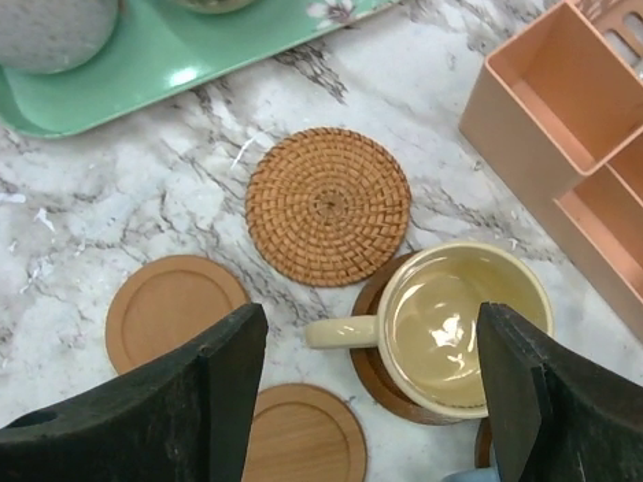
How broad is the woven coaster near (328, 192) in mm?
I'd say 106 millimeters.
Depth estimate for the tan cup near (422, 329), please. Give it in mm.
I'd estimate 335 millimeters.
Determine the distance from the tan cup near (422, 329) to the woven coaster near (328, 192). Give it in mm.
Approximately 108 millimeters.
